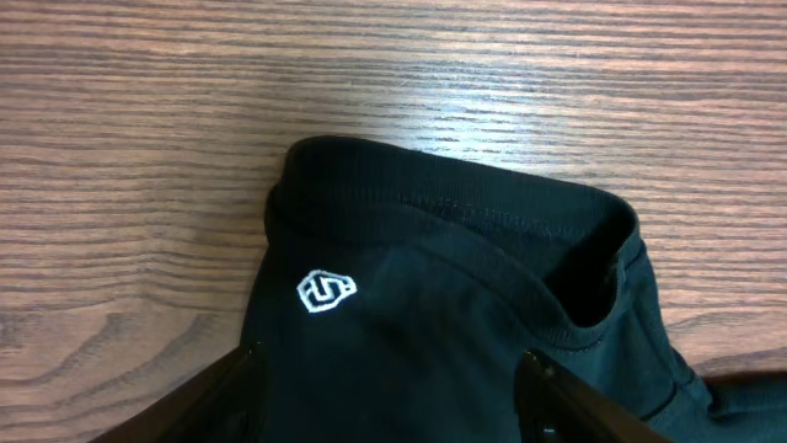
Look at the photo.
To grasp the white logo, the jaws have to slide left.
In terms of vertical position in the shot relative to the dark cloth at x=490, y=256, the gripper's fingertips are further down.
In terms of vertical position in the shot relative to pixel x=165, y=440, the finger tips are further up.
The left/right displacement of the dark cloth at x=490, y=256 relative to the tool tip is 3 centimeters right.
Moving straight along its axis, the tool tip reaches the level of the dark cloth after 5 centimeters.
